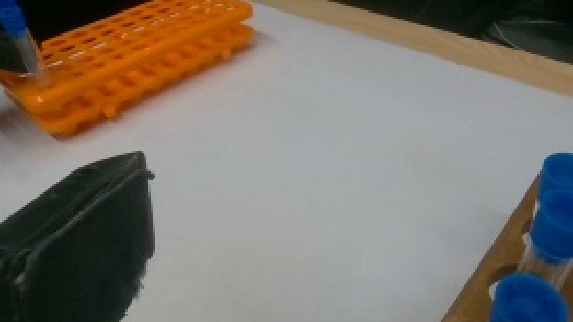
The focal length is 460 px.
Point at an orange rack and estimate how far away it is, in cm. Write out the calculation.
Position in the image: (122, 57)
Endpoints: (18, 104), (250, 8)
Size in pixels = √((250 − 18)² + (104 − 8)²) = 251 px
Real size ≈ 23.8 cm
Depth = focal length × real size ÷ size in pixels = 460 × 23.8 ÷ 251 = 43.6 cm
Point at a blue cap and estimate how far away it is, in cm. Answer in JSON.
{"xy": [528, 314], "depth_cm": 10.8}
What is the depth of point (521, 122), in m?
0.37
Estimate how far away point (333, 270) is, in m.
0.27
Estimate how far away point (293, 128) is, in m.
0.39
